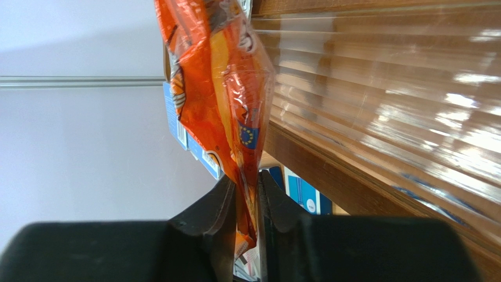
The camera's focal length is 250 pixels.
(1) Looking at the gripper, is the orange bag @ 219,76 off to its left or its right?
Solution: left
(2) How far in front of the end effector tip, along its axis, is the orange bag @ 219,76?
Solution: 0.7 cm
